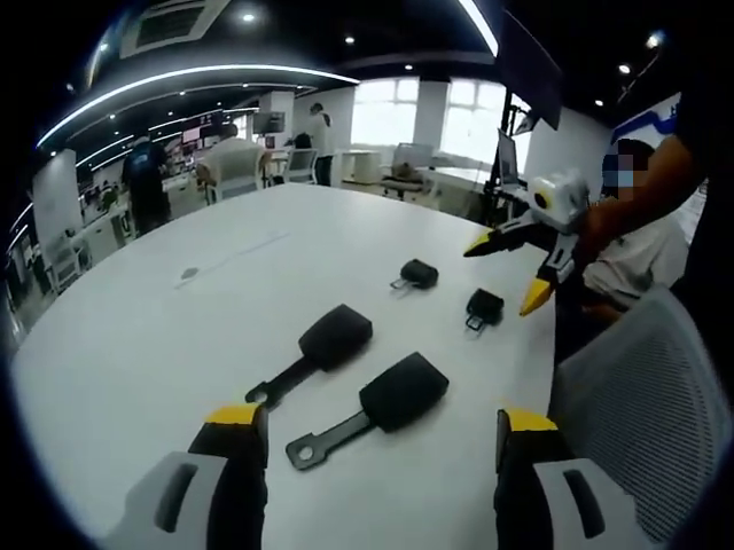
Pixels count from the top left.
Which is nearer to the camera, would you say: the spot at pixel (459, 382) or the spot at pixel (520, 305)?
spot at pixel (459, 382)
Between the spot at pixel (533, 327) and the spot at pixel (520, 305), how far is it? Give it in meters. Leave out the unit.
0.054
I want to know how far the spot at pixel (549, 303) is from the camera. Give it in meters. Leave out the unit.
0.377
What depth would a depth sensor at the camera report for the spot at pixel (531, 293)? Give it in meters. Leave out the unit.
0.244
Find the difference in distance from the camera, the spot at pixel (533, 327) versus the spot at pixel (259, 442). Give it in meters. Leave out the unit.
0.248
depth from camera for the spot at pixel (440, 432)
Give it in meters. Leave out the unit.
0.194
